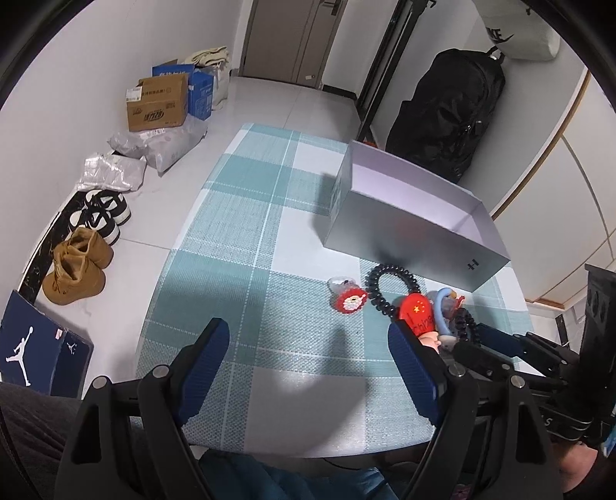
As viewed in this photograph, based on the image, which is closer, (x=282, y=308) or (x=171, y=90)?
(x=282, y=308)

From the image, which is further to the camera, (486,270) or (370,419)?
(486,270)

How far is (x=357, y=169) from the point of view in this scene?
236 millimetres

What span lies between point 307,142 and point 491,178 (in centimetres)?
44.2

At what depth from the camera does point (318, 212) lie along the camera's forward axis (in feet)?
0.744

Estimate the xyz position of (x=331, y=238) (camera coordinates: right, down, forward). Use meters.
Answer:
(0.020, -0.020, 0.193)

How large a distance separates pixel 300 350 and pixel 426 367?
0.090 m

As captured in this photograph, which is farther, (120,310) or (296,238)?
(120,310)

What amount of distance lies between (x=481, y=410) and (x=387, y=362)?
102mm

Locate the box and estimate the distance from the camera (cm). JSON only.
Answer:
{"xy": [408, 227], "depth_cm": 16.8}

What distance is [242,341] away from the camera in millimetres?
139

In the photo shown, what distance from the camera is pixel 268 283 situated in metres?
0.169

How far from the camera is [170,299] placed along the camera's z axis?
140 millimetres

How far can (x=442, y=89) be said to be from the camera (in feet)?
1.229

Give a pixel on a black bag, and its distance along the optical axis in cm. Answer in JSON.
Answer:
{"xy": [451, 112], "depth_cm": 37.4}

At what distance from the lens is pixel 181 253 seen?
162 mm

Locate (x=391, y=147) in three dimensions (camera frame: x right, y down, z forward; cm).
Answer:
(25.1, -34.0, 61.5)

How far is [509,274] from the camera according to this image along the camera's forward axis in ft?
0.864

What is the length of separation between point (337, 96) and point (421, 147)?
198.0cm
